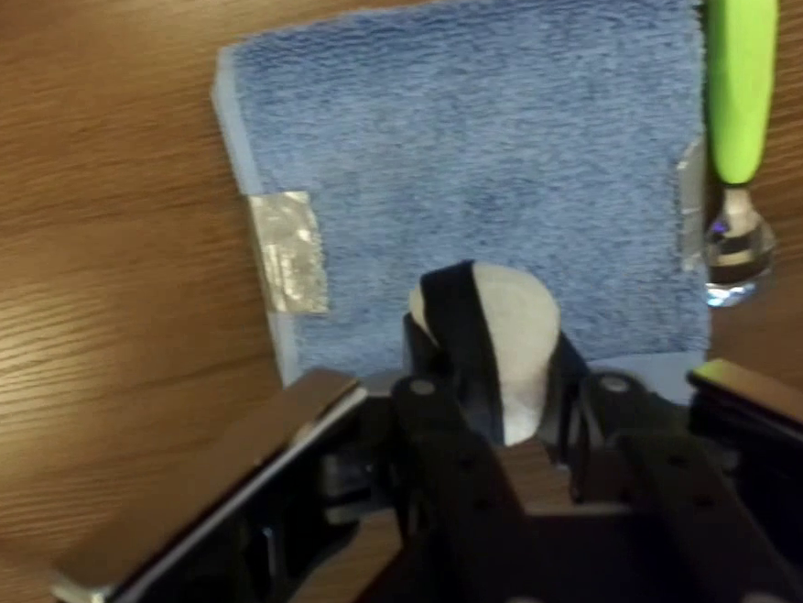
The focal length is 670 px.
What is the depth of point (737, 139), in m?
0.248
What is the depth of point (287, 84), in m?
0.237
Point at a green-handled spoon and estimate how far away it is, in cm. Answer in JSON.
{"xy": [731, 78], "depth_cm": 24.0}
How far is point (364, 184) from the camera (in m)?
0.253
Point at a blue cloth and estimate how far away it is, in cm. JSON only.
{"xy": [478, 124], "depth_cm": 24.5}
